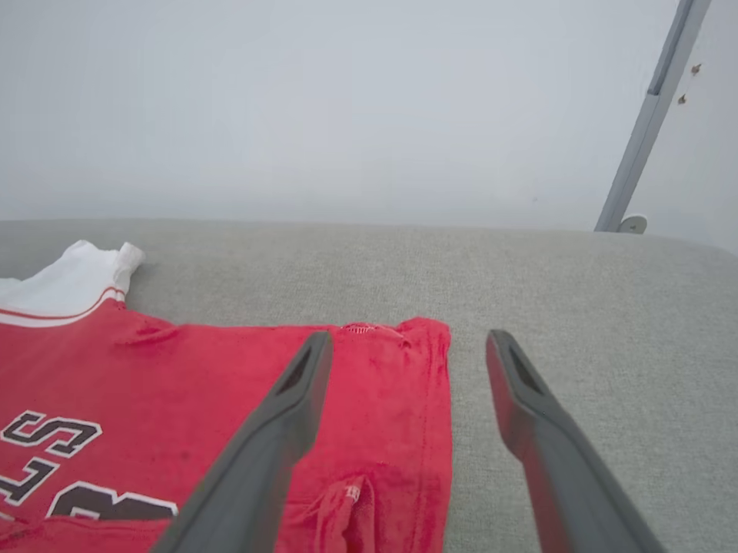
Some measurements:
the pale wall at (294, 100) depth from viewpoint	50.3 centimetres
measured distance the spot at (547, 63) to the pale wall at (294, 100)	31.6 centimetres
distant one of the grey metal post at (639, 130), the spot at (669, 417)	the grey metal post at (639, 130)
3D dist the spot at (669, 417) to the grey metal post at (639, 130)	43.5 centimetres
the spot at (674, 493) depth estimate	20.0 centimetres
range the spot at (106, 21) to the spot at (7, 485)	49.1 centimetres
lens-to-spot at (204, 286) distance	35.0 centimetres
camera-to-spot at (547, 63) distance	43.1 centimetres
